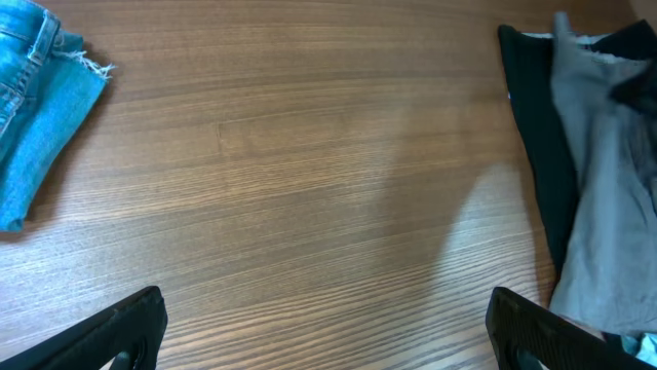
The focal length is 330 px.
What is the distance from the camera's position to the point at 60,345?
0.201ft

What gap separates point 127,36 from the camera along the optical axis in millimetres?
412

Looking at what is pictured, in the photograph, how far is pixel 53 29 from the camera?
32.5 centimetres

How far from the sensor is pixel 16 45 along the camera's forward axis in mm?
306

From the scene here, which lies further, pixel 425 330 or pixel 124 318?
pixel 425 330

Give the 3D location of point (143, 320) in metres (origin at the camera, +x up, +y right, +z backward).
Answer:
(-0.034, -0.047, -0.084)

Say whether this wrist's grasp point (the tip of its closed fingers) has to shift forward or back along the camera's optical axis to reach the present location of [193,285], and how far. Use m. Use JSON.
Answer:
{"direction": "forward", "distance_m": 0.267}

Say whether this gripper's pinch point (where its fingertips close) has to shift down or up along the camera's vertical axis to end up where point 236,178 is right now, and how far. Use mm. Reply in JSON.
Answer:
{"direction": "up", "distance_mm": 43}

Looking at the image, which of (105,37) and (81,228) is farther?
(105,37)

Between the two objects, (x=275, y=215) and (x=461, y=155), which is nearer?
(x=275, y=215)

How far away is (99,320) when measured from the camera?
7.1 cm

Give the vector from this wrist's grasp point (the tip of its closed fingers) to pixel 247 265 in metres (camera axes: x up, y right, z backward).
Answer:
(-0.058, -0.092, -0.288)

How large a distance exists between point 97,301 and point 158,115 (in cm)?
21.4

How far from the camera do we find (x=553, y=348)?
0.224 ft

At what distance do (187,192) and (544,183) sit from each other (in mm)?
535

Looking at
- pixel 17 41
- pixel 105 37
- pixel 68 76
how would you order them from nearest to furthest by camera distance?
1. pixel 17 41
2. pixel 68 76
3. pixel 105 37

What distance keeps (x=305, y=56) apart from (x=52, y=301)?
0.413 m

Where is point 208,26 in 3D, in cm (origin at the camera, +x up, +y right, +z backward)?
(21.5, -16.2, -44.7)

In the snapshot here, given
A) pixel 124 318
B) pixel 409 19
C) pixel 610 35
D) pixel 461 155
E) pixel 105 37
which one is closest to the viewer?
pixel 124 318

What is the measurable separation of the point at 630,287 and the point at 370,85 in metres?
0.517

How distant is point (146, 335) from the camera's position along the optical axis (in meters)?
0.085

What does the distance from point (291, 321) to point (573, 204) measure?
489mm

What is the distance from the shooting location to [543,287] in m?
0.491

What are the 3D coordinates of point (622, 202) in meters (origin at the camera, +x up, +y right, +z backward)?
(-0.029, 0.498, -0.557)

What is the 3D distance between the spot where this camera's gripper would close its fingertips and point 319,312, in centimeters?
32.0

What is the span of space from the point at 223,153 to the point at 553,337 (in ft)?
1.279

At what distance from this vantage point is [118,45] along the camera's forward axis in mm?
406
